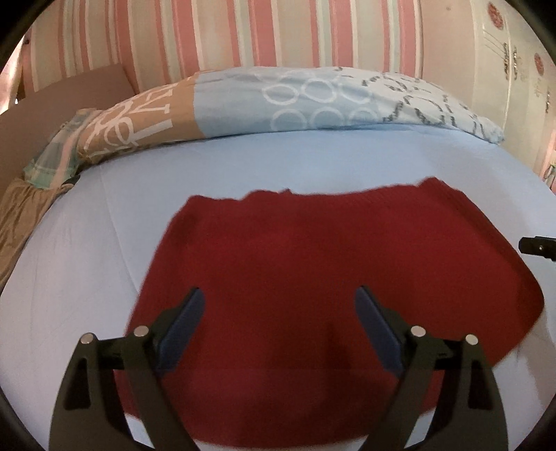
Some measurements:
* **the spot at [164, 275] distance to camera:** 0.185 m
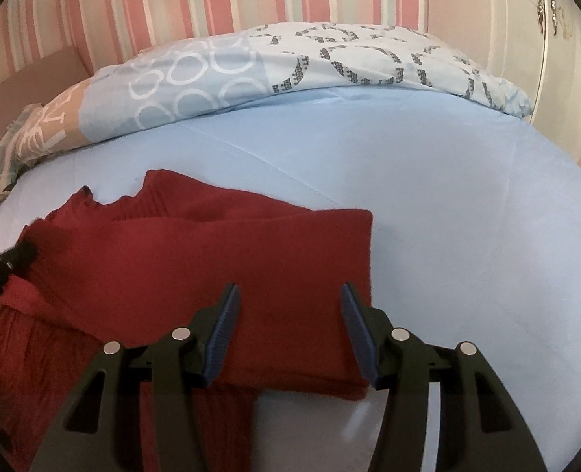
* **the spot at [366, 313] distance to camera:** 0.095 m
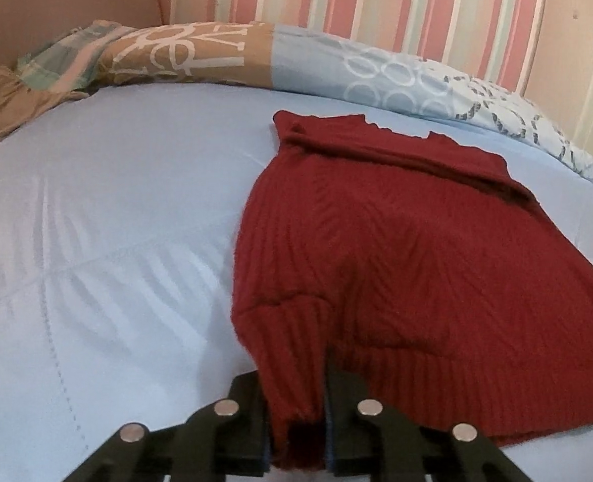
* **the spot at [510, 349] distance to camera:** 0.161 m
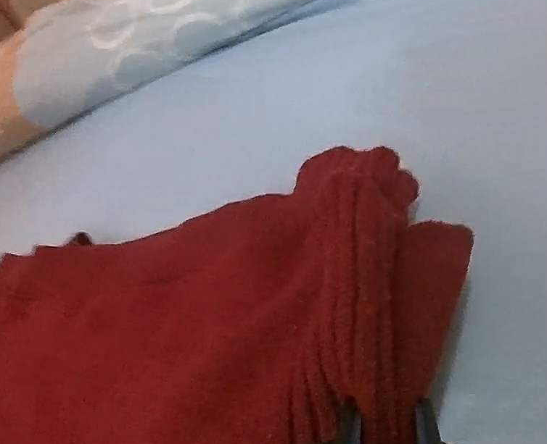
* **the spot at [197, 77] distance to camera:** 0.515 m
